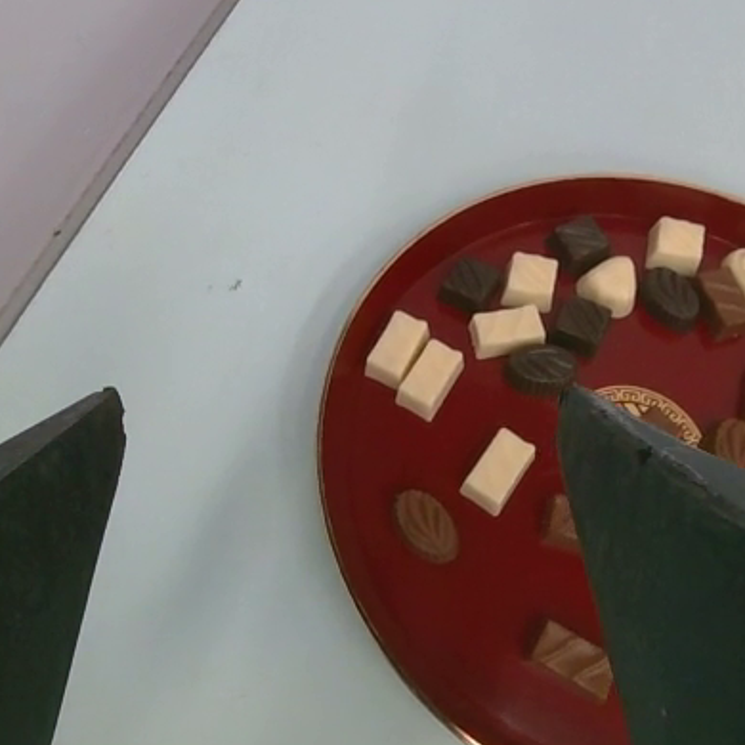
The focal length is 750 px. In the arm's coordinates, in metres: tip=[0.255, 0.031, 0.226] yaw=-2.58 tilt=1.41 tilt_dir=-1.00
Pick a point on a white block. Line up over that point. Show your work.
White block: pixel (507, 457)
Where the gripper would land: (365, 592)
Error right in the picture ~ 0.067 m
Error up in the picture ~ 0.059 m
Picture right, in the arm's axes = (cos(yaw), sin(yaw)) = (cos(-2.58), sin(-2.58)) = (-0.846, -0.533)
Picture up, in the arm's axes = (-sin(yaw), cos(yaw)) = (0.533, -0.846)
Move = error right * picture right + error up * picture up = 0.067 * (-0.846, -0.533) + 0.059 * (0.533, -0.846) = (-0.025, -0.086) m
New position = tip + move = (0.255, 0.031) + (-0.025, -0.086) = (0.230, -0.055) m
Length of the move = sqrt((-0.025)**2 + (-0.086)**2) = 0.090 m
Already lined up (within 0.02 m)? 0.090 >= 0.02, so no
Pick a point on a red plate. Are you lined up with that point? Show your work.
Red plate: pixel (457, 625)
Where the gripper would land: (365, 592)
Error right in the picture ~ 0.040 m
Error up in the picture ~ -0.011 m
Picture right, in the arm's axes = (cos(yaw), sin(yaw)) = (cos(-2.58), sin(-2.58)) = (-0.846, -0.533)
Picture up, in the arm's axes = (-sin(yaw), cos(yaw)) = (0.533, -0.846)
Move = error right * picture right + error up * picture up = 0.040 * (-0.846, -0.533) + (-0.011) * (0.533, -0.846) = (-0.040, -0.012) m
New position = tip + move = (0.255, 0.031) + (-0.040, -0.012) = (0.215, 0.019) m
Length of the move = sqrt((-0.040)**2 + (-0.012)**2) = 0.042 m
Lined up (within 0.02 m)? 0.042 >= 0.02, so no
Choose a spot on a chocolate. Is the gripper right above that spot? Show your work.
Chocolate: pixel (579, 243)
Where the gripper would land: (365, 592)
Error right in the picture ~ 0.118 m
Error up in the picture ~ 0.175 m
Picture right, in the arm's axes = (cos(yaw), sin(yaw)) = (cos(-2.58), sin(-2.58)) = (-0.846, -0.533)
Picture up, in the arm's axes = (-sin(yaw), cos(yaw)) = (0.533, -0.846)
Move = error right * picture right + error up * picture up = 0.118 * (-0.846, -0.533) + 0.175 * (0.533, -0.846) = (-0.007, -0.211) m
New position = tip + move = (0.255, 0.031) + (-0.007, -0.211) = (0.248, -0.180) m
Length of the move = sqrt((-0.007)**2 + (-0.211)**2) = 0.211 m
Lined up (within 0.02 m)? 0.211 >= 0.02, so no
